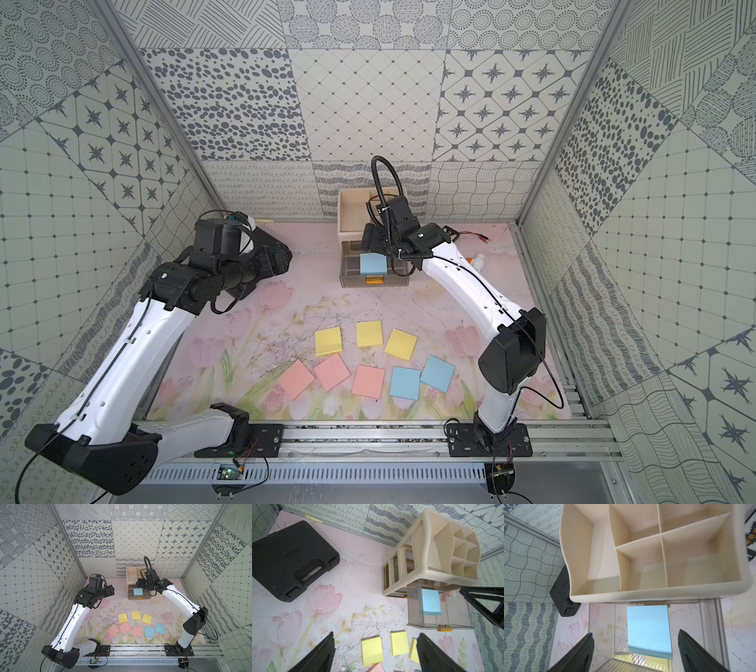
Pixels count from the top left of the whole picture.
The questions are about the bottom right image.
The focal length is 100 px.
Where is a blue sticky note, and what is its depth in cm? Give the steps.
Pixel: (648, 629)
Edge pixels: (627, 633), (669, 631)
Size in the image = √((669 − 627)² + (633 − 631)²) = 42 px
True size ≈ 7.5 cm
Distance = focal length × true size / size in the image = 100 × 7.5 / 42 = 17.9 cm
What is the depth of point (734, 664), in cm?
24.0
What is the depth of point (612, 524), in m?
0.114
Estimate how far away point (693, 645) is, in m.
0.074
